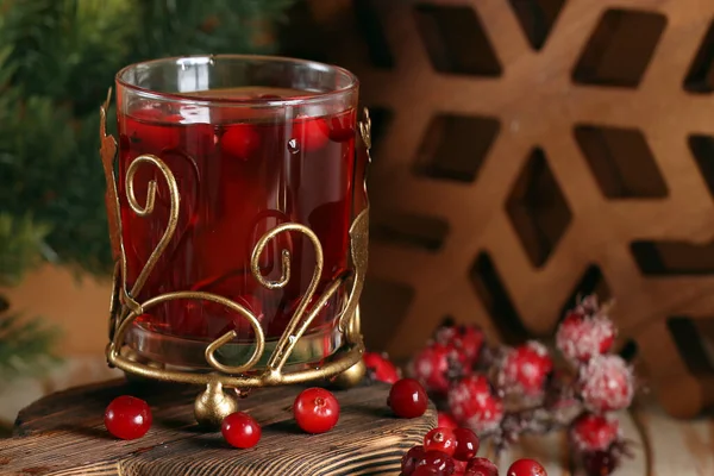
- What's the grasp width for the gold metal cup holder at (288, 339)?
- 9.0 cm
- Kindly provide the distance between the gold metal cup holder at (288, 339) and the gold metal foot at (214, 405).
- 3.1 cm
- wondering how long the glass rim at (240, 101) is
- 7.5 cm
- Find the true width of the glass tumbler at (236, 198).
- 7.6 cm
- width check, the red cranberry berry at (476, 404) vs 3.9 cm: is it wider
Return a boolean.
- false
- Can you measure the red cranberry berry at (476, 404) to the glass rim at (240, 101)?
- 18.2 cm
